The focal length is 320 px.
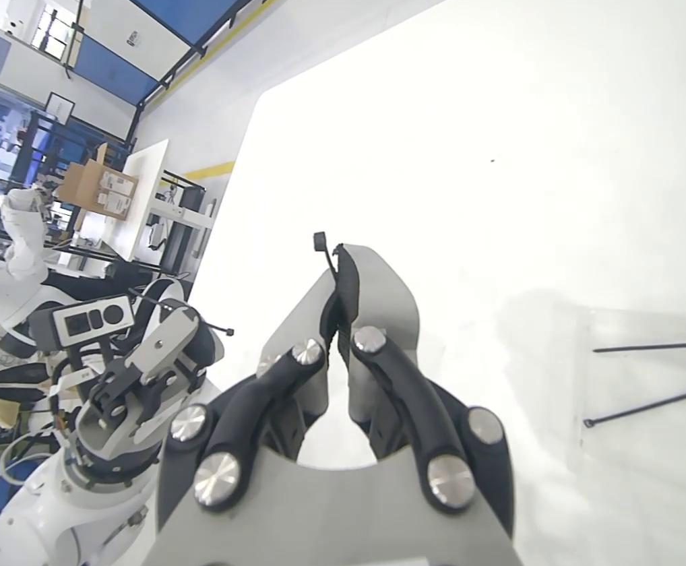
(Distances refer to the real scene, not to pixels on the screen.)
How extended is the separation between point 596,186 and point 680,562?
227 mm

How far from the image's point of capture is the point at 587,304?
20.9cm

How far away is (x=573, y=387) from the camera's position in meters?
0.206

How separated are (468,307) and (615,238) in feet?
0.361

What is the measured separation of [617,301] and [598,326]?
0.065 ft

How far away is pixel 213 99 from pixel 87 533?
3159 millimetres

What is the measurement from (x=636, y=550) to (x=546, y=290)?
6.11 inches

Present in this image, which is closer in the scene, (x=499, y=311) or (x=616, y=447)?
(x=616, y=447)

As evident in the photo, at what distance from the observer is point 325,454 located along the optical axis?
0.328 metres

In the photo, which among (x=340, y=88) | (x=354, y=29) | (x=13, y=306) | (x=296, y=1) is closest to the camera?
(x=340, y=88)

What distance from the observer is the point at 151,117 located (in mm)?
3912

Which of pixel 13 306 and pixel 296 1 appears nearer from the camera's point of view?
pixel 13 306

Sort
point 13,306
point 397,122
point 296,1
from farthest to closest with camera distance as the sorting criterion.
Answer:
point 296,1, point 13,306, point 397,122

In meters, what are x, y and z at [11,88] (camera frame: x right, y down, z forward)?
(-4.022, -2.370, 3.534)

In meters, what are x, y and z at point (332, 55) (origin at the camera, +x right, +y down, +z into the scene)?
(-0.049, -1.257, 1.613)

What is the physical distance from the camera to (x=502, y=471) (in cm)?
6.7

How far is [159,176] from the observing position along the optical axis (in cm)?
133.5

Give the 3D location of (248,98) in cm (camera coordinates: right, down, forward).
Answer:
(-69.2, -137.8, 219.1)

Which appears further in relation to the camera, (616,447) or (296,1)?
(296,1)

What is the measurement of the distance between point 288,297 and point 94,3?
4375mm

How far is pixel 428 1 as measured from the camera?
123.8cm

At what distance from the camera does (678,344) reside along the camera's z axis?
0.575 feet

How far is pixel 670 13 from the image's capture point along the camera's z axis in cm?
20.8
